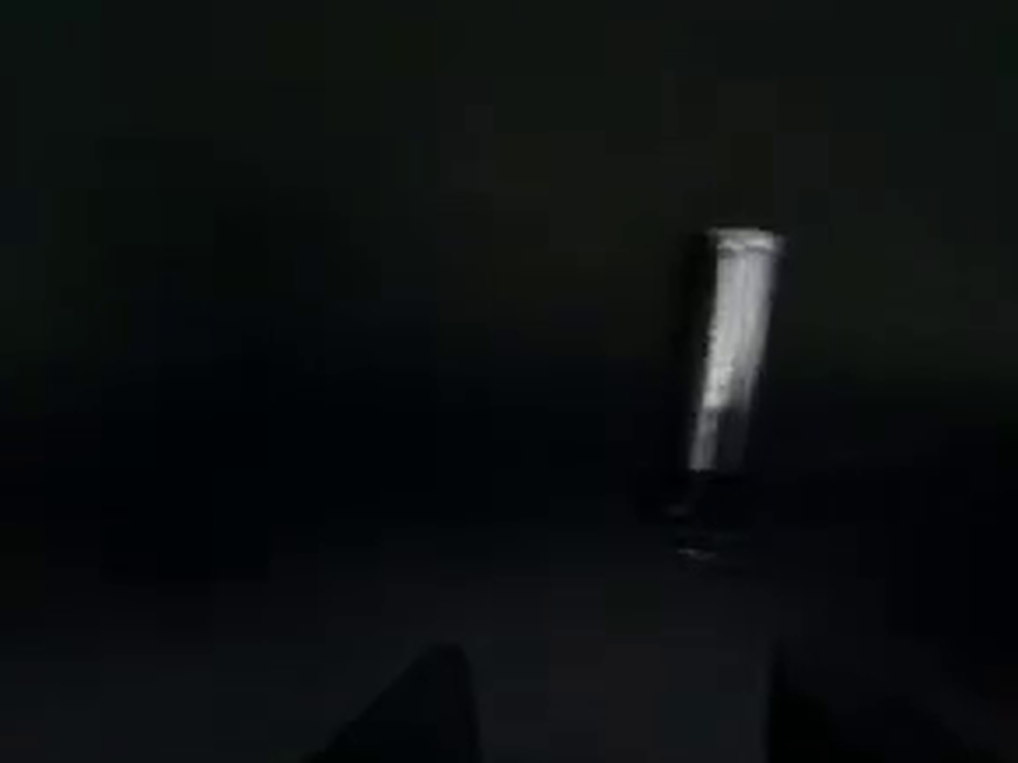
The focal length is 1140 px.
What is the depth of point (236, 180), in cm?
14.1
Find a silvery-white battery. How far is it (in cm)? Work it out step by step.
Position in the image: (746, 250)
Edges: (718, 470), (748, 227)
Span in pixels = sqrt((748 - 718)^2 + (470 - 227)^2) = 245 px
Physical span: about 3.4 cm
Distance = focal length * physical span / span in pixels = 1140 * 3.4 / 245 = 15.8 cm
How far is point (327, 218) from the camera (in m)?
0.144
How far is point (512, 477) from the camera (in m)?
0.156
